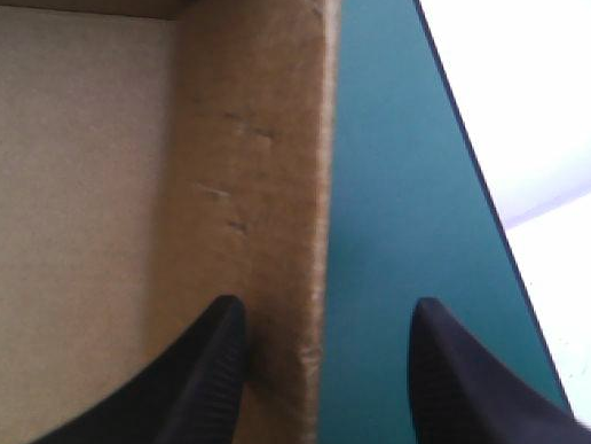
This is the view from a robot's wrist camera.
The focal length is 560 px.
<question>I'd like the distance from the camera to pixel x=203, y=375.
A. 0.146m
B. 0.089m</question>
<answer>B.</answer>
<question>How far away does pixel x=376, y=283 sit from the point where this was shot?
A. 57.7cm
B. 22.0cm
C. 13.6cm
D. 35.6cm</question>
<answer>B.</answer>
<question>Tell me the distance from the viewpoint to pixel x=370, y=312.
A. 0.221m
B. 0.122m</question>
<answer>A.</answer>
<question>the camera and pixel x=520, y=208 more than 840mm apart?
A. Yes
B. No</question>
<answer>B.</answer>
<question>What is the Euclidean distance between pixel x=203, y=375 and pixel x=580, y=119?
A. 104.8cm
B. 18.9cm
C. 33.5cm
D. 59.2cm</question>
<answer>C.</answer>
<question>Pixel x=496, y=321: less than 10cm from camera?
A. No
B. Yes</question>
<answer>A.</answer>
